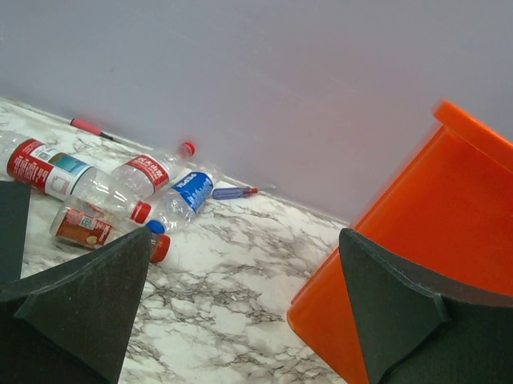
The orange bin seen at x=444, y=215 and the blue label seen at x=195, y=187: which one is farther from the gripper's fingertips?
the blue label

Direction check: does moving the red cap seen at x=164, y=240 to the orange bin seen at x=444, y=215 mean going left or right in the image?
right

